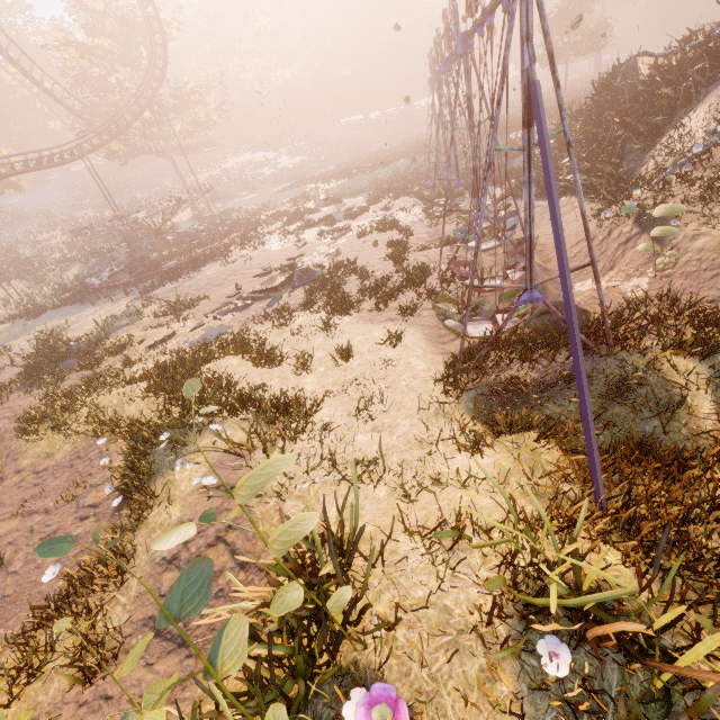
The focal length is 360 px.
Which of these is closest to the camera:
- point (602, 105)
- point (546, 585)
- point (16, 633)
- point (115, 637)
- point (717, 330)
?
point (546, 585)

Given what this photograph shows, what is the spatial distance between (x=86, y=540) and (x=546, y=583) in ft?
25.0

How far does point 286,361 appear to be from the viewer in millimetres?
10602

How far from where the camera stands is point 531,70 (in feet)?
15.3

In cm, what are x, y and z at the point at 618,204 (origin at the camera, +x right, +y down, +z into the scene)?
(835, -504, 1164)

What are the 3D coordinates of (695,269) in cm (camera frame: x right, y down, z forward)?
(850, -229, 911)

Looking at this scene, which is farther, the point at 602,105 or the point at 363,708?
the point at 602,105

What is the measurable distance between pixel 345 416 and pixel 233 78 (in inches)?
3073

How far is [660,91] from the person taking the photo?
13.5m

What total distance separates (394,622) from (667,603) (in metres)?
2.48

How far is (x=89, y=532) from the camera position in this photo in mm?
6750

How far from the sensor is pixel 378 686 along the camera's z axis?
2.70 meters

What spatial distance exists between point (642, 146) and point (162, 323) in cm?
2074

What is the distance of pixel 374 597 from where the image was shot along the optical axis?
3730 mm

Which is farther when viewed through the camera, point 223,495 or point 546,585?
point 223,495

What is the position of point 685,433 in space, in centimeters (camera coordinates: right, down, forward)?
(523, 118, 579)

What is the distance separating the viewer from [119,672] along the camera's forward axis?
2.95m

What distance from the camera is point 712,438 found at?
5.67 meters

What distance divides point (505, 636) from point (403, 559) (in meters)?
1.20

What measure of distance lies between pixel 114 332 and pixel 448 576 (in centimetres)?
1816

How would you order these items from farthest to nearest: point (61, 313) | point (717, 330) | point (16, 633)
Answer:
point (61, 313) → point (717, 330) → point (16, 633)

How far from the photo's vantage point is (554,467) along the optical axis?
5.54 meters
